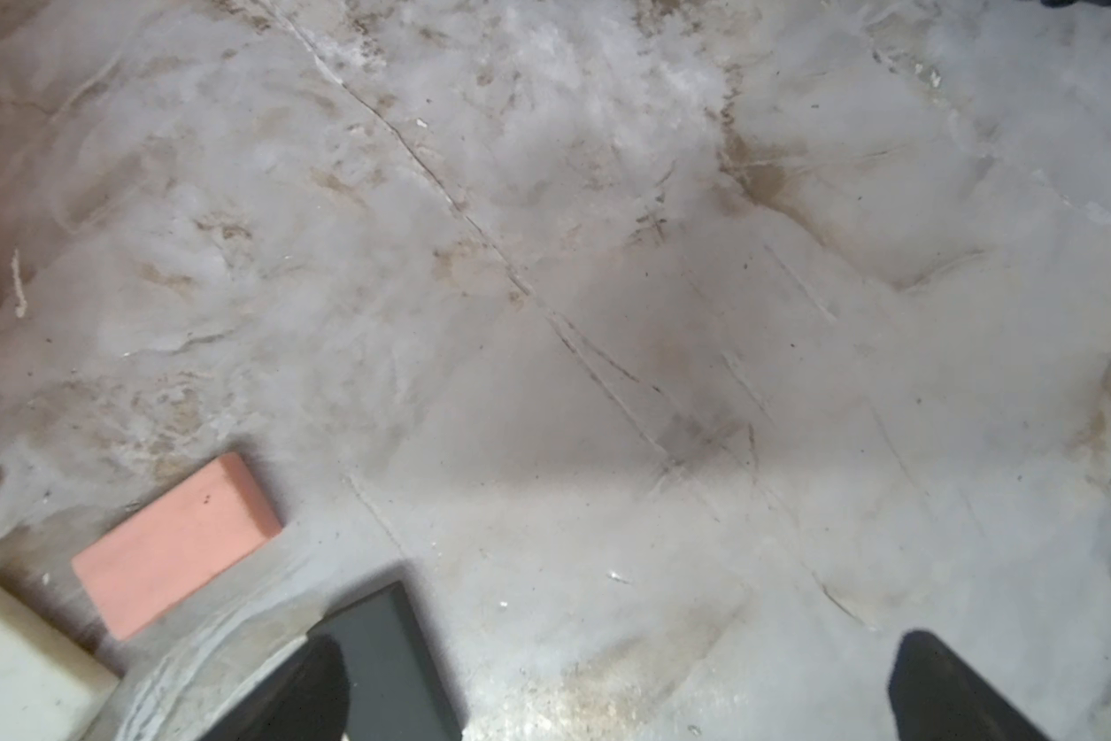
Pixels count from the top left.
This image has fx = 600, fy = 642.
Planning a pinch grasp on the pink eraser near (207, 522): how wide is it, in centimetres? 2.5 cm.
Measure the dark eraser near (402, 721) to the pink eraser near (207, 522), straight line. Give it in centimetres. 7.1 cm.
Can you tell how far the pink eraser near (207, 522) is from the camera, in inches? 6.2 in.
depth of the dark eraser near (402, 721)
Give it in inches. 6.2 in.
